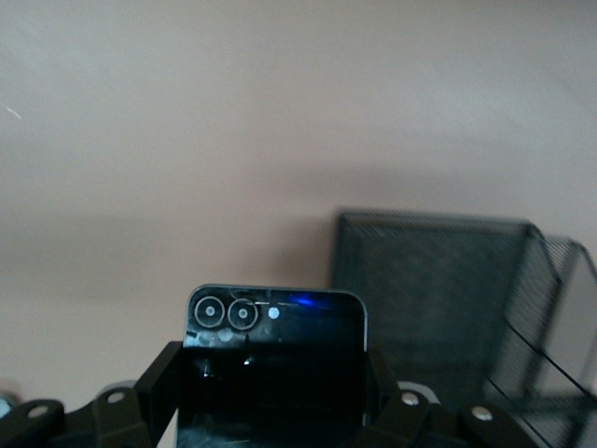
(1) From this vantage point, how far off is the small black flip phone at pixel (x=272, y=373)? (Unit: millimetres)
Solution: 145 millimetres
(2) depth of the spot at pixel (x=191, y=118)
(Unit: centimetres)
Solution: 34.3 centimetres
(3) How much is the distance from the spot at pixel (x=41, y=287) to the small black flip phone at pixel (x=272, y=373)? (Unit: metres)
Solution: 0.343 metres
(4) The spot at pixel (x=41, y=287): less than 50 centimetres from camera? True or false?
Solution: true
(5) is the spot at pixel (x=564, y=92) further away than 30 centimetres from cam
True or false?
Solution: true
